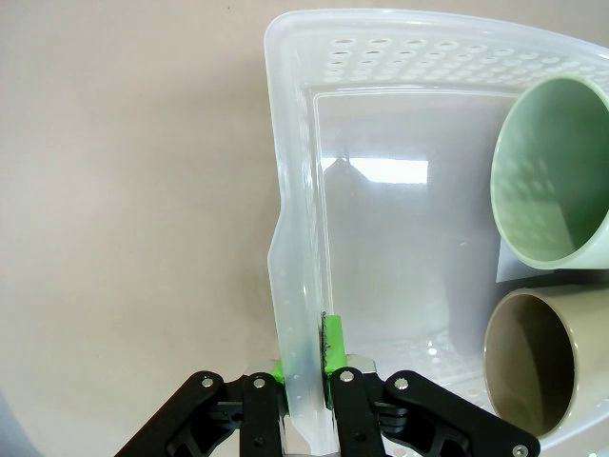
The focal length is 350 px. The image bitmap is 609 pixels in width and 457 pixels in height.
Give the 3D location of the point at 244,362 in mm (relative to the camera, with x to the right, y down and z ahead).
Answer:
(-40, 86, 217)

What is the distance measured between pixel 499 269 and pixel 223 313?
0.175 m

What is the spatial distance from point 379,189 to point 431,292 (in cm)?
7.1

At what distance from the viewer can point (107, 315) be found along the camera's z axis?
0.212 m

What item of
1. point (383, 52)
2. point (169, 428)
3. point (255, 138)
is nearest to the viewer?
point (169, 428)

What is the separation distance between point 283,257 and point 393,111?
10.7 cm

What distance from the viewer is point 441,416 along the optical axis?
0.085m

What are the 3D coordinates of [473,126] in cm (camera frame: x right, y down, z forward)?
(9.4, -5.9, 17.0)

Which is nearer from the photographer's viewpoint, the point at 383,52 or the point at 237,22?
the point at 383,52

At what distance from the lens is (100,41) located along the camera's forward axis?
0.160 meters

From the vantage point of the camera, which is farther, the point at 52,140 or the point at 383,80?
the point at 52,140

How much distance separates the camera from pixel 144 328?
8.38 inches

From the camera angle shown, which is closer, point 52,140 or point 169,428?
point 169,428

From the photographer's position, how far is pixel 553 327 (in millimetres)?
182

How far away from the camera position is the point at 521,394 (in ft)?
0.558

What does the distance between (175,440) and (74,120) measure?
0.192 meters

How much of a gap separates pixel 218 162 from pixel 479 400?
0.247 metres

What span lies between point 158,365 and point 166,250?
91mm

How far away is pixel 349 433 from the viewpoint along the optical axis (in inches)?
3.21

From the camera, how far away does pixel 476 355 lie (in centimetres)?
20.9

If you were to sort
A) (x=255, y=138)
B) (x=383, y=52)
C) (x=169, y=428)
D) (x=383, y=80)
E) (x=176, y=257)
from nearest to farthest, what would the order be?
1. (x=169, y=428)
2. (x=383, y=52)
3. (x=383, y=80)
4. (x=255, y=138)
5. (x=176, y=257)

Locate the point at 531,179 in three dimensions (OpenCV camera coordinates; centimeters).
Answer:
(12.9, -3.0, 16.4)

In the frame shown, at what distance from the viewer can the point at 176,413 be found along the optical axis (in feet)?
0.294
